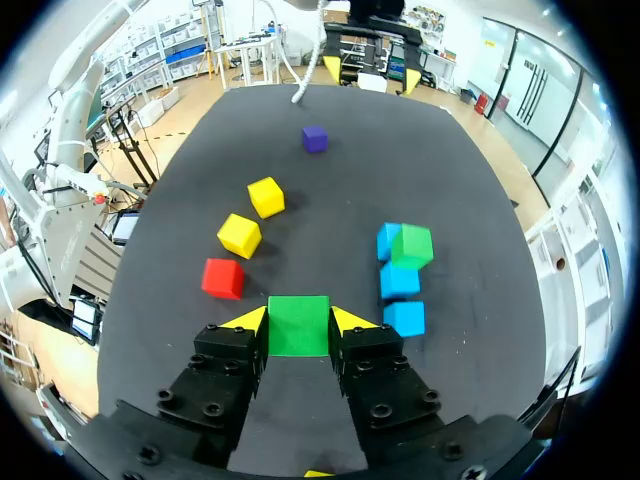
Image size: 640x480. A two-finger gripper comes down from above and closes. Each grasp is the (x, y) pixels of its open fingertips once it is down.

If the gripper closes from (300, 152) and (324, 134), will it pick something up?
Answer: Yes

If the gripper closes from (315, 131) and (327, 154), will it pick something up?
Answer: Yes

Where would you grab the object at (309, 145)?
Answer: [[298, 145], [329, 140]]

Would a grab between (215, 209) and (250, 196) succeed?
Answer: No

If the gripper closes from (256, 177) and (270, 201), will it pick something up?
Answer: No

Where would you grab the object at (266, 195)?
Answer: [[246, 211], [287, 193]]

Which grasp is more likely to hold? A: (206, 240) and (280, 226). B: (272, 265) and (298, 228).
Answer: A

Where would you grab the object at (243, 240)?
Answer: [[219, 255], [262, 222]]

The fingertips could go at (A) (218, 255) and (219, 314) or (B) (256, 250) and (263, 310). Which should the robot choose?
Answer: A

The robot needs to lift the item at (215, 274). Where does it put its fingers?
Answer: [[199, 274], [259, 279]]

